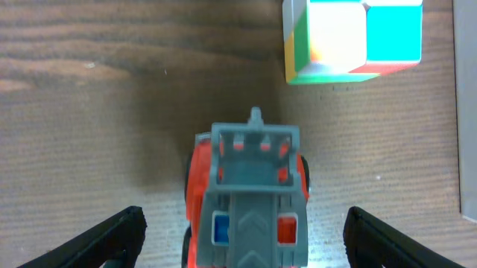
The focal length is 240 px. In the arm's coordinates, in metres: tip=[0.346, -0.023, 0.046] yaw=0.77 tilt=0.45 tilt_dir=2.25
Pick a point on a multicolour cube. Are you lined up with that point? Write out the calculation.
Multicolour cube: at (353, 38)
Going straight down, the gripper lands at: (237, 220)
Error right in the picture ≈ 0.049 m
Error up in the picture ≈ 0.075 m
Picture right, in the arm's axes = (cos(yaw), sin(yaw)) = (cos(0.77), sin(0.77)) = (0.718, 0.696)
Picture up, in the arm's axes = (-sin(yaw), cos(yaw)) = (-0.696, 0.718)
Move = error right × picture right + error up × picture up = 0.049 × (0.718, 0.696) + 0.075 × (-0.696, 0.718) = (-0.017, 0.088) m
Target = tip + move = (0.346, -0.023) + (-0.017, 0.088) = (0.329, 0.065) m
Length of the move = √((-0.017)² + 0.088²) = 0.090 m
Lined up (within 0.02 m)? 0.090 ≥ 0.02, so no
